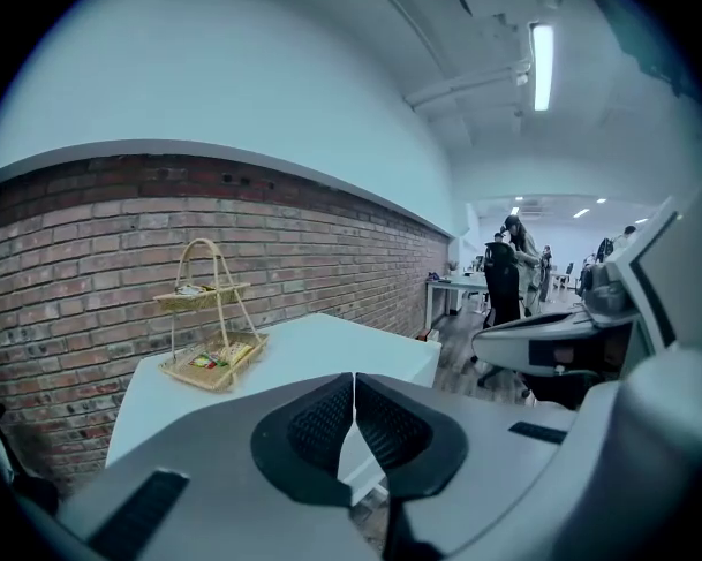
How far is the spot at pixel (374, 273) from where the picture was taken? No need to be exact. -> 49 inches.
Say the depth of the spot at pixel (228, 366). No need to be exact. -> 14 inches.
Need the farther of the spot at pixel (452, 315) and the spot at pixel (303, 244) from the camera. -> The spot at pixel (452, 315).
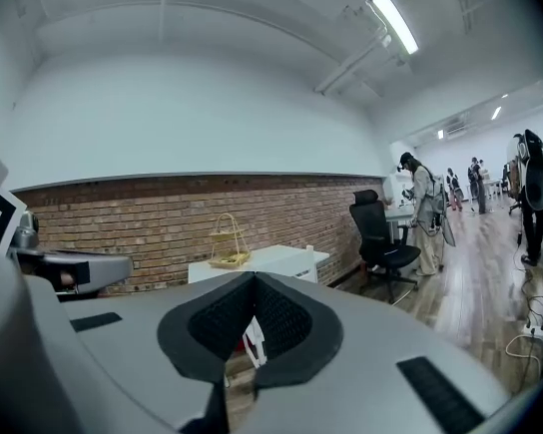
How far is the spot at pixel (358, 140) from where the picture was taken? No need to be exact. -> 88 inches.
Say the depth of the spot at pixel (226, 85). No need to be exact. -> 45 inches.
Need the farther of the spot at pixel (175, 258) and the spot at pixel (236, 176) from the camera. -> The spot at pixel (236, 176).
